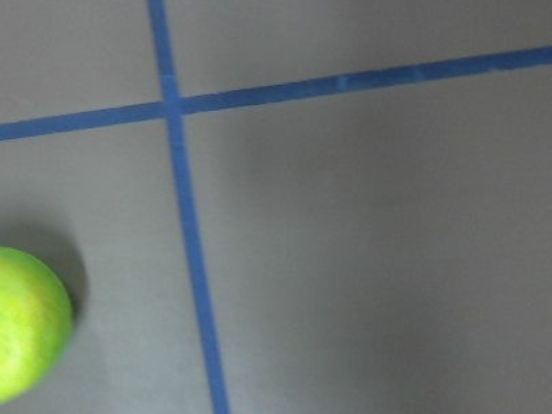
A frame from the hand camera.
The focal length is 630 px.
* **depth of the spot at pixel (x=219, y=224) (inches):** 13.5
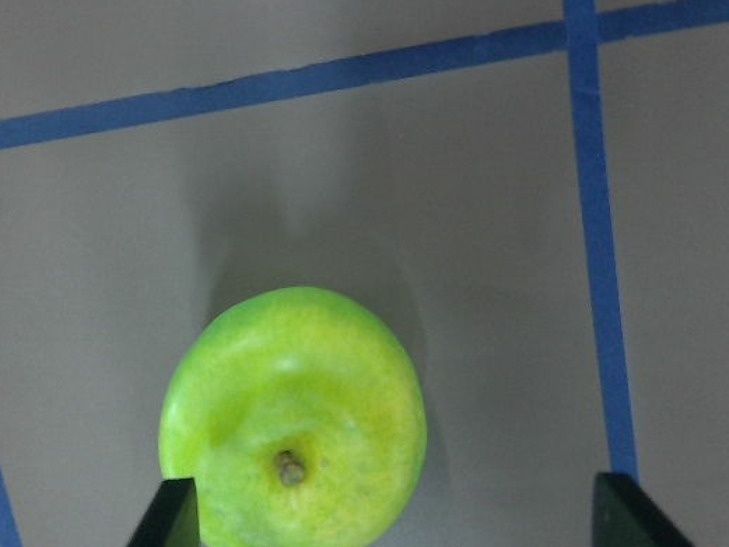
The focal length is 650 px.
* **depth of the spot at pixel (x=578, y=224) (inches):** 9.0
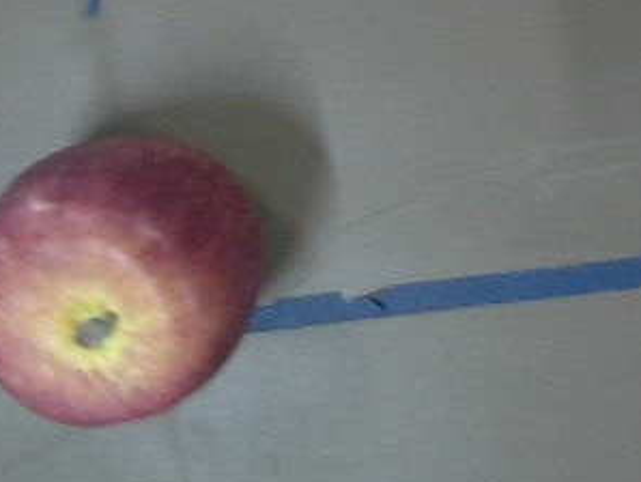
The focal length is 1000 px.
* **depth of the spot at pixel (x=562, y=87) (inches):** 11.2
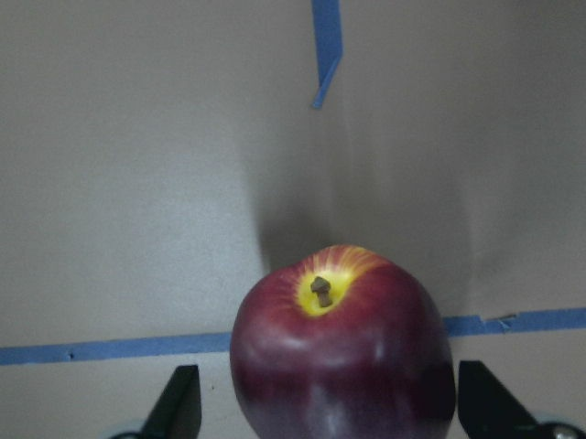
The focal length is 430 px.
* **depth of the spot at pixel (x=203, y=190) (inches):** 7.0
